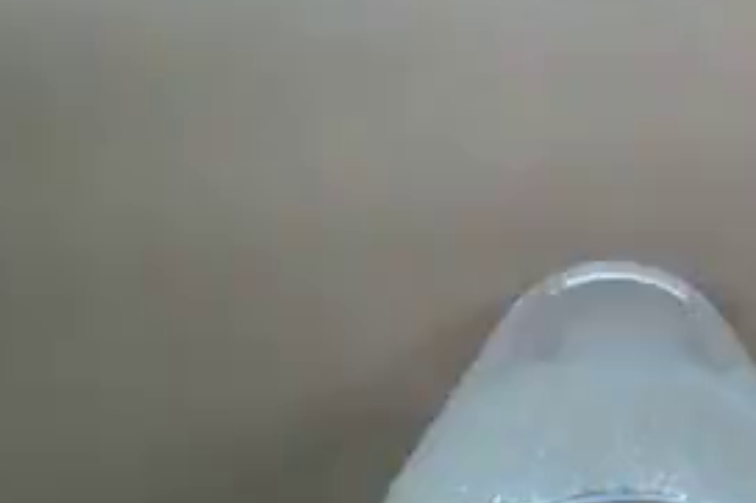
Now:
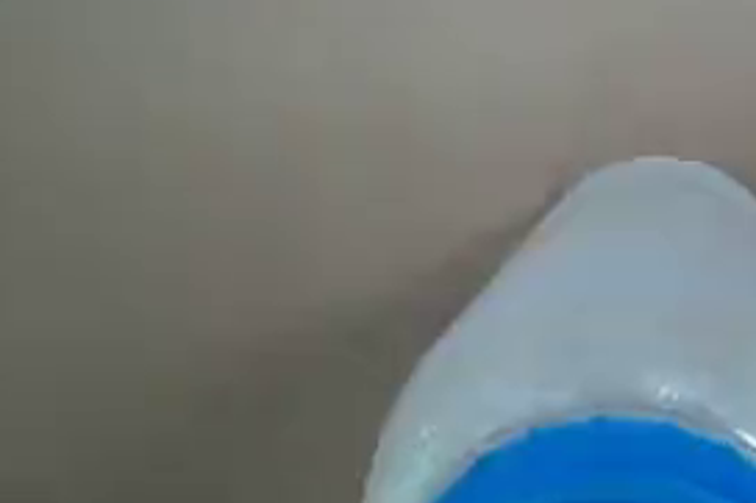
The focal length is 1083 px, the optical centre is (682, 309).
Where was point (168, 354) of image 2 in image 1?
[227, 433]
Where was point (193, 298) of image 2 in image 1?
[253, 379]
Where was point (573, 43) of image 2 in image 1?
[618, 135]
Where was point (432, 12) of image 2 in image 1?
[486, 108]
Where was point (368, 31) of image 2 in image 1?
[426, 127]
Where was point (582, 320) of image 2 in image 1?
[657, 371]
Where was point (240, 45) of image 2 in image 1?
[307, 141]
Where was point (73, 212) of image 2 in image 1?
[144, 298]
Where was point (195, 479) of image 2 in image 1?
out of view
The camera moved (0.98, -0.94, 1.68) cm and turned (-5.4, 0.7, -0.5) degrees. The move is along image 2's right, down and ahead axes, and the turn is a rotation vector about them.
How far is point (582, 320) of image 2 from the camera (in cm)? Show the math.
Same point in image 1: (657, 371)
Lens distortion: small
Corrected for the turn = (657, 371) rotated by (5.4, -0.7, 0.5) degrees = (644, 269)
Disparity in x = 644 - 582 = 62 px
Pixels from centre = 644 - 682 = -38 px
Depth = (focal length * move right - pixels from centre * move ahead) / disparity = (1083 * 0.98 - (-38) * 1.68) / 62 = (1061.34 - (-63.84)) / 62 = 1125.18 / 62 = 18.1 cm
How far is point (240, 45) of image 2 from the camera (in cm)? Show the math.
Same point in image 1: (307, 141)
Lens distortion: small
Corrected for the turn = (307, 141) rotated by (5.4, -0.7, 0.5) degrees = (287, 30)
Disparity in x = 287 - 240 = 47 px
Pixels from centre = 287 - 682 = -395 px
Depth = (focal length * move right - pixels from centre * move ahead) / disparity = (1083 * 0.98 - (-395) * 1.68) / 47 = (1061.34 - (-663.6)) / 47 = 1724.94 / 47 = 36.7 cm
